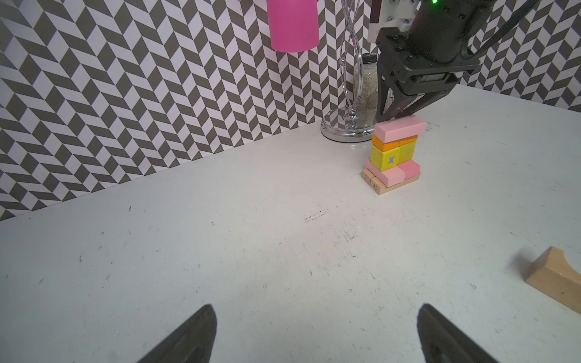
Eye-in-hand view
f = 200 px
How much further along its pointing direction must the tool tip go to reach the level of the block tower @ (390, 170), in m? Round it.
0.23 m.

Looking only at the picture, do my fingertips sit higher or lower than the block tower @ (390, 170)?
Lower.

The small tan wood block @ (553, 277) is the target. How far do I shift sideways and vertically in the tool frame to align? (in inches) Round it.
Right by 9 in and down by 2 in.

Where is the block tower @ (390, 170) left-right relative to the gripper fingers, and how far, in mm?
Right by 120 mm.

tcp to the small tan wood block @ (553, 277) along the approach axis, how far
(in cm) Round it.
7 cm.

